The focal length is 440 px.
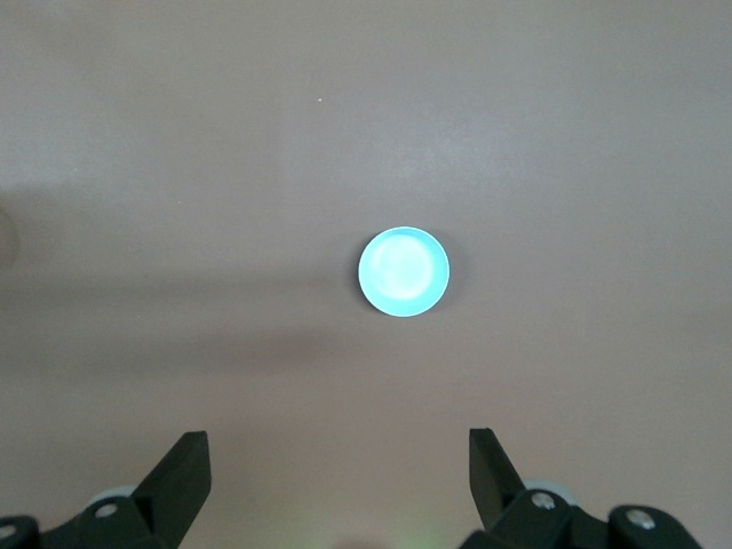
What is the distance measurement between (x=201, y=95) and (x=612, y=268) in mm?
616

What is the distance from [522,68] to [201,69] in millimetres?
424

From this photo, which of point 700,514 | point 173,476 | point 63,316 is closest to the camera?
point 173,476

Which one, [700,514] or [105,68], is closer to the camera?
[105,68]

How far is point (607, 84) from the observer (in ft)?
1.931

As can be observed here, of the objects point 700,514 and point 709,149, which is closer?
point 709,149

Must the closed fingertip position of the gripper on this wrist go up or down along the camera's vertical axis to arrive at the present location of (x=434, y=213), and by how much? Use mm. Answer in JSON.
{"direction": "up", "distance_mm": 147}

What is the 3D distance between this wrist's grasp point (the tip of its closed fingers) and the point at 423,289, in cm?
46.2

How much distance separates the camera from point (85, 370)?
641 mm

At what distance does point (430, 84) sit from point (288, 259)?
304 mm

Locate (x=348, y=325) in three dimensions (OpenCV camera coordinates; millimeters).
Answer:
(-30, 70, 636)

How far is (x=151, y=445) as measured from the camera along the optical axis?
660 millimetres

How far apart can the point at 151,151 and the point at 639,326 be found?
0.733 metres

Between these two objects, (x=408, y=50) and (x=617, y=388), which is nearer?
(x=408, y=50)

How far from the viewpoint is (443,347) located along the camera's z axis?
0.643 meters

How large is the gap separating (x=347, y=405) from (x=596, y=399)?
1.225 ft

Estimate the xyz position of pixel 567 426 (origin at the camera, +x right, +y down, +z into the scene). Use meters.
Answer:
(0.301, 0.226, 0.665)

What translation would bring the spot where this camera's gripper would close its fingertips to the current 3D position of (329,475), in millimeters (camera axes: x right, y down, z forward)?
(-49, 243, 508)

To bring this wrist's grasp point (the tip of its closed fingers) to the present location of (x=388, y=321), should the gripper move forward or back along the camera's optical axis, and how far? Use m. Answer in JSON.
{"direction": "forward", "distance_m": 0.473}

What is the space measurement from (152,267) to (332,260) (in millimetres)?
253

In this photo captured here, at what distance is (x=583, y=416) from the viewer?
66.3cm

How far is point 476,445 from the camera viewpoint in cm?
14.2

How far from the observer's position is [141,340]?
0.635 metres

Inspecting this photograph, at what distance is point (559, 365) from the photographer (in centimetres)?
65.0

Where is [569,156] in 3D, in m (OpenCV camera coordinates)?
(0.274, -0.165, 0.603)

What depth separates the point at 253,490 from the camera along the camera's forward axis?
674 mm

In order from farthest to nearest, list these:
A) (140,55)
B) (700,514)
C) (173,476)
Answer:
1. (700,514)
2. (140,55)
3. (173,476)
